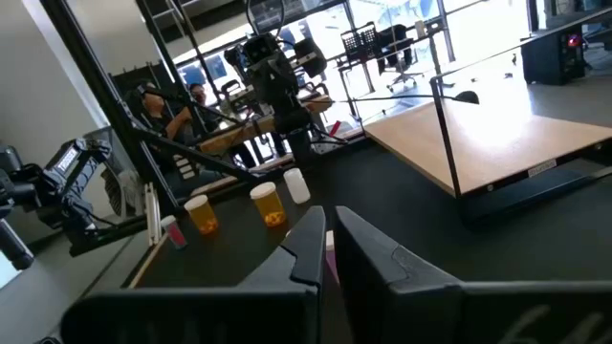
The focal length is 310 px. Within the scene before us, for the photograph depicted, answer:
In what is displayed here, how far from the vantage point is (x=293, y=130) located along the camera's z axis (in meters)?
0.72

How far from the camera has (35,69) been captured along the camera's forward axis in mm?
2657

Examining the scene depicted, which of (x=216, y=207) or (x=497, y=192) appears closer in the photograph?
(x=497, y=192)

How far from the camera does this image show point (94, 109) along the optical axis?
2.88 metres

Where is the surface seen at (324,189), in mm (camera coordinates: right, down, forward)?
(38, 33, 612)

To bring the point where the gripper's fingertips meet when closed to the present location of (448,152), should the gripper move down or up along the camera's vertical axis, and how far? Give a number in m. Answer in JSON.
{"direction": "up", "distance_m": 0.042}

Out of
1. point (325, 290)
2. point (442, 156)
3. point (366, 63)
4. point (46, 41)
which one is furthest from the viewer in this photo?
point (366, 63)

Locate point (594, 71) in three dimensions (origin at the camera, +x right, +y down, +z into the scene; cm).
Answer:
(264.3, -92.8, 282.0)

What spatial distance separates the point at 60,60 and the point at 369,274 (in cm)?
353.9

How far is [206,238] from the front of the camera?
1.998 feet

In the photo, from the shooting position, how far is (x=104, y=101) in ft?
2.13

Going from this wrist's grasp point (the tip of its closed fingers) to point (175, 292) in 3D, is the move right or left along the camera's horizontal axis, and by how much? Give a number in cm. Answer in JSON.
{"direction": "left", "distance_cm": 2.5}

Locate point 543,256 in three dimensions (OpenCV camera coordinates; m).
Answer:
(0.218, 0.077, 0.281)

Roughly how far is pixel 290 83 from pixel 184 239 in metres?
0.36

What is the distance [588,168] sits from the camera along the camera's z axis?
37.3cm

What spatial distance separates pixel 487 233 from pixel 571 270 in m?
0.09

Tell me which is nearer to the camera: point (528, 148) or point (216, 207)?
point (528, 148)

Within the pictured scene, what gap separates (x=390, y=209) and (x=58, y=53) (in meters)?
3.38

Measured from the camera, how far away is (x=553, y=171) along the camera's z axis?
1.245ft

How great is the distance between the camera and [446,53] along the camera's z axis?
11.470ft

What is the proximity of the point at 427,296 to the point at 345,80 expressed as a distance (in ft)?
11.32

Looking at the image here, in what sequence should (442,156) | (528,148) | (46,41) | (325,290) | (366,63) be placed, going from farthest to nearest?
(366,63) → (46,41) → (442,156) → (528,148) → (325,290)

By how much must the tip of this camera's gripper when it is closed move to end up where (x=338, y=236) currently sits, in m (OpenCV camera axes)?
(0.000, 0.001, -0.012)

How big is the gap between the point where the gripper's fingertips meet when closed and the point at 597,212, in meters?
0.34

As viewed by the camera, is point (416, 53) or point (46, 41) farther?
point (416, 53)

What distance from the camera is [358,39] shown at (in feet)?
10.80

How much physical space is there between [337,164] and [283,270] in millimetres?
666
